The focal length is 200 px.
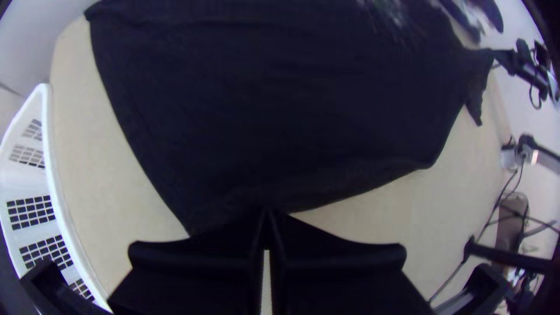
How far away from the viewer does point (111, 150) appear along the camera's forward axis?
0.579ft

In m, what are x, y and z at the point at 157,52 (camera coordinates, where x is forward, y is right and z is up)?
(0.189, -0.129, 0.130)

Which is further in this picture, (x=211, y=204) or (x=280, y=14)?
(x=280, y=14)

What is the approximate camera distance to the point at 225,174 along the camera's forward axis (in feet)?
0.62

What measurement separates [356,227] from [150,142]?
0.774 ft

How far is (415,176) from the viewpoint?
0.693ft

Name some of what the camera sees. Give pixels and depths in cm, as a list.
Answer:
- t-shirt (263, 105): 19.7 cm

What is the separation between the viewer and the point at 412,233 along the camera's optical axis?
0.674ft

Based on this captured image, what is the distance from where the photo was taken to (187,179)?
0.18 m

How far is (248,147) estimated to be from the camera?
0.631 feet

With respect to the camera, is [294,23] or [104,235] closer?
[104,235]

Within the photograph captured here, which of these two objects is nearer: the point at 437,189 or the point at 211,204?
the point at 211,204

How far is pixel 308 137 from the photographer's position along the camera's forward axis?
0.20 metres

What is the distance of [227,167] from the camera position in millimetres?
189

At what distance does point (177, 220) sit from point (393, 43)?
1.252 ft

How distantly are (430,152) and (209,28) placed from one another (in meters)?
0.34

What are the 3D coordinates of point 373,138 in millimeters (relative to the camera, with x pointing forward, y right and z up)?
(207, 123, 26)

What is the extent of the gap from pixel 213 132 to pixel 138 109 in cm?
9.3
